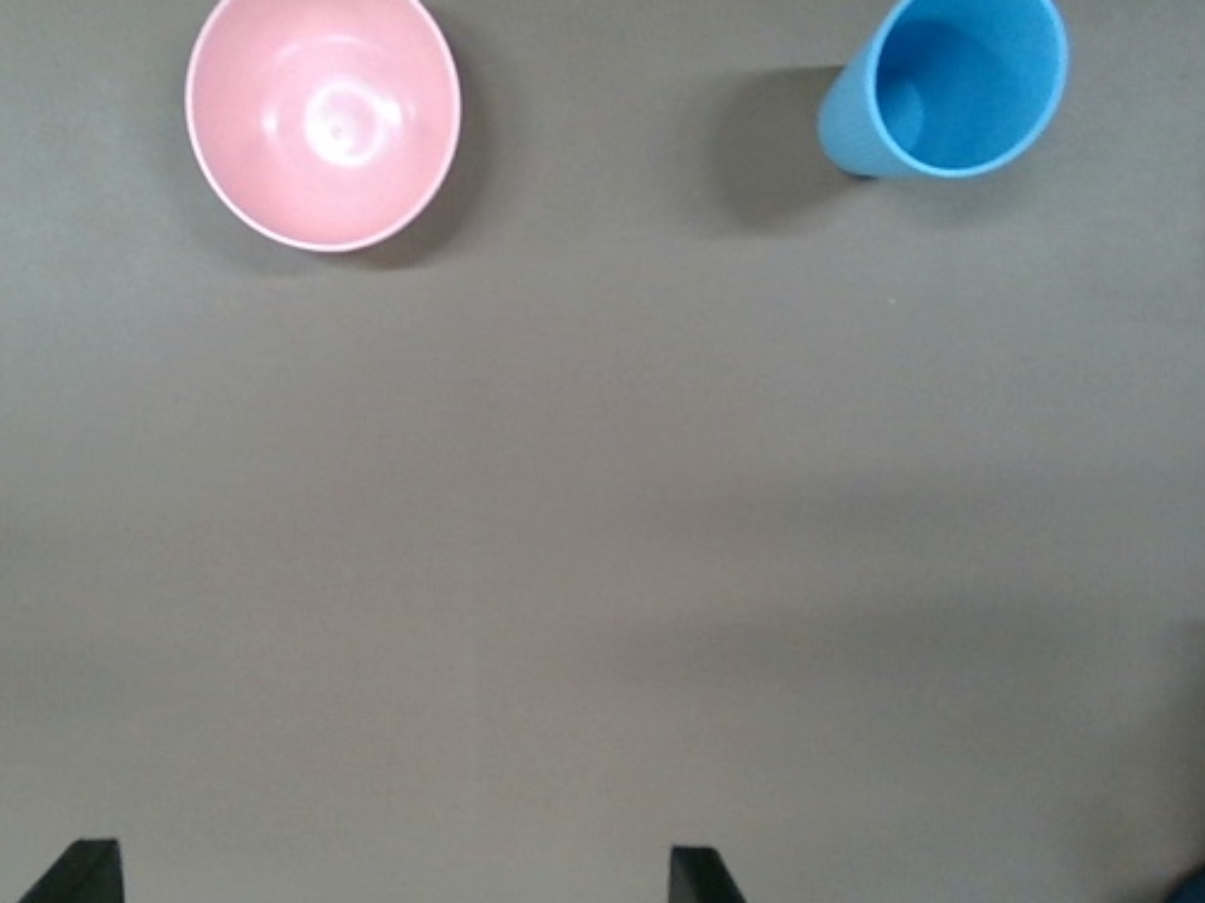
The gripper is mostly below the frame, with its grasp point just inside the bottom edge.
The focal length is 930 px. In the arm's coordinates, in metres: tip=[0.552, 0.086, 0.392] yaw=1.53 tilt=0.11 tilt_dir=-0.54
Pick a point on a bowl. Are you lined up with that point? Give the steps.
Bowl: pixel (324, 82)
Where the gripper would land: (474, 491)
Error right in the picture ≈ -0.077 m
Error up in the picture ≈ 0.223 m
Picture right, in the arm's axes = (cos(yaw), sin(yaw)) = (cos(1.53), sin(1.53)) = (0.041, 0.999)
Picture up, in the arm's axes = (-sin(yaw), cos(yaw)) = (-0.999, 0.041)
Move = error right × picture right + error up × picture up = -0.077 × (0.041, 0.999) + 0.223 × (-0.999, 0.041) = (-0.226, -0.068) m
Target = tip + move = (0.552, 0.086) + (-0.226, -0.068) = (0.326, 0.018) m
Distance to move = √((-0.226)² + (-0.068)²) = 0.236 m
Lined up (within 0.02 m)? 0.236 ≥ 0.02, so no
